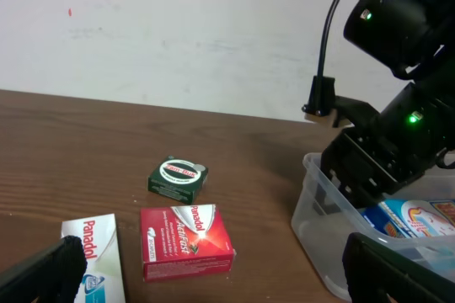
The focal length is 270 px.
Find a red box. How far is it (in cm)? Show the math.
Location: (187, 249)
Endpoints: (142, 245), (229, 238)
Apparent span = √((229 - 142)² + (245 - 238)²) = 87 px
Physical span ≈ 8.5 cm
Depth = focal length · physical span / apparent span = 270 · 8.5 / 87 = 26.4 cm
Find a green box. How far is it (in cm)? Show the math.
Location: (176, 180)
Endpoints: (154, 170), (202, 187)
Apparent span = √((202 - 154)² + (187 - 170)²) = 51 px
Physical span ≈ 6.8 cm
Depth = focal length · physical span / apparent span = 270 · 6.8 / 51 = 36.0 cm
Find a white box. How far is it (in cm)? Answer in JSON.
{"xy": [101, 285], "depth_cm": 22.1}
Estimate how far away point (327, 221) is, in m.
0.27
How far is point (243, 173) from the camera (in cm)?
43.6
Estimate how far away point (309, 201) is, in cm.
29.5
